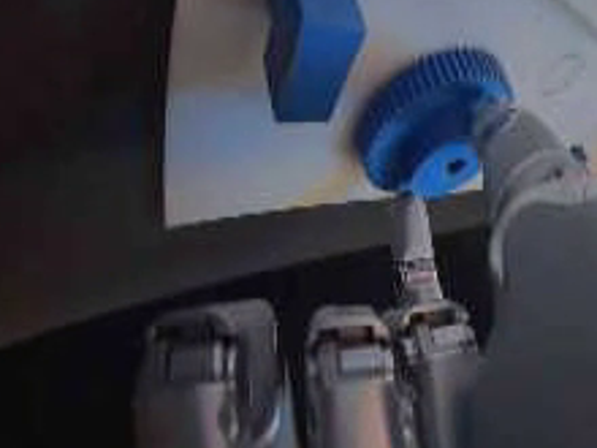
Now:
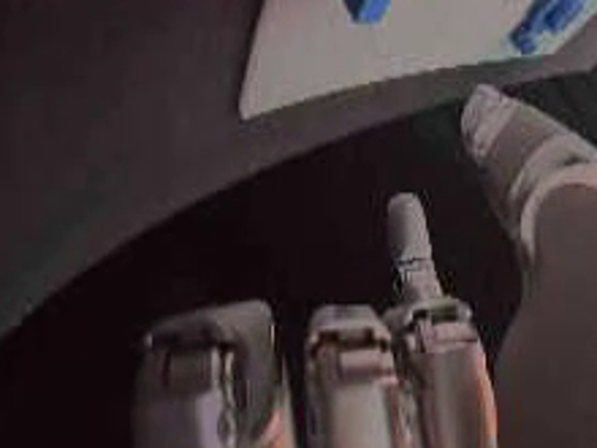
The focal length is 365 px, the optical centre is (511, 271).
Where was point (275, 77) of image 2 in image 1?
[212, 176]
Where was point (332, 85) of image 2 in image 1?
[307, 197]
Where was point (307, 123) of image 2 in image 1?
[284, 235]
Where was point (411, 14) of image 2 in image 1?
hidden
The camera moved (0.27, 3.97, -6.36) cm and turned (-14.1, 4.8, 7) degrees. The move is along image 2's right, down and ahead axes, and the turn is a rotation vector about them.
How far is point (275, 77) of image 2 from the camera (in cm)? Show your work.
Match in image 1: (212, 176)
Lens distortion: too large to triangulate
Estimated depth ≈ 14.1 cm
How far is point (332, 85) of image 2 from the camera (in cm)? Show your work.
Match in image 1: (307, 197)
Lens distortion: too large to triangulate
Estimated depth ≈ 18.2 cm
